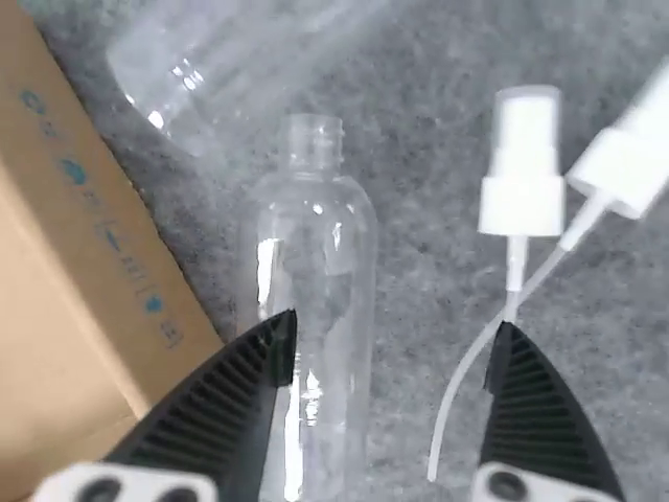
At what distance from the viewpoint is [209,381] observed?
0.10 m

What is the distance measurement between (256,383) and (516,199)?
0.08 metres

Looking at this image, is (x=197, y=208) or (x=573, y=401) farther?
(x=197, y=208)

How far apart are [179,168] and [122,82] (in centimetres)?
3.4

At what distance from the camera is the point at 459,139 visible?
5.83 inches

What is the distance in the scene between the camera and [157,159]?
16.4 centimetres

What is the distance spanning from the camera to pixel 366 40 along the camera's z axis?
0.15 meters

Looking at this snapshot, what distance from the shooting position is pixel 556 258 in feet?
0.50

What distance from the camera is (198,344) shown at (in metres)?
0.16

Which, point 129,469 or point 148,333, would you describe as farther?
point 148,333

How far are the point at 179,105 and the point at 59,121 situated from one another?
3.6 centimetres

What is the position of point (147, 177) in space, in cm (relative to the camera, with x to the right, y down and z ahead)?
(-6.9, -2.6, 16.6)

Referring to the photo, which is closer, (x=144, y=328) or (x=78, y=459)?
(x=144, y=328)

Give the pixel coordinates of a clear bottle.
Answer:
[315, 263]

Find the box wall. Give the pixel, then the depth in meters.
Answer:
(73, 241), 0.124 meters

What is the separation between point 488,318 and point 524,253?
29mm

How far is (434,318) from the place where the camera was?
0.16 metres

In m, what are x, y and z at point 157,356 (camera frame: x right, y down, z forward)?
(-0.053, 0.029, 0.133)

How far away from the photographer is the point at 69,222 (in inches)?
4.98
